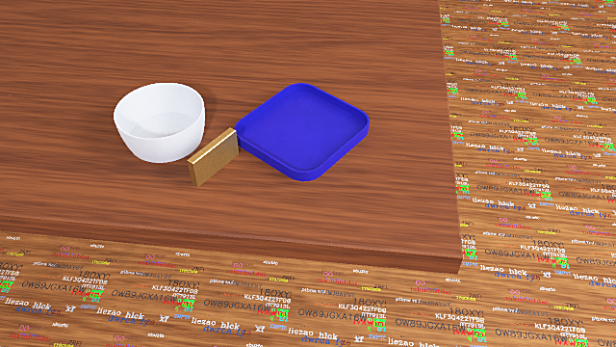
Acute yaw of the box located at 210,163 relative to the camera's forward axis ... 38°
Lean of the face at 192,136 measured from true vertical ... 7°
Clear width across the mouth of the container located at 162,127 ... 9 cm
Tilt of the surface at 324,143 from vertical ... 90°
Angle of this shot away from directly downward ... 44°
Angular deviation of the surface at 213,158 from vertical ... 0°
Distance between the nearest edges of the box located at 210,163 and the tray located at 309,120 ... 1 cm
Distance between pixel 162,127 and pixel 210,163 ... 10 cm
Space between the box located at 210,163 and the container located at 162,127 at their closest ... 3 cm
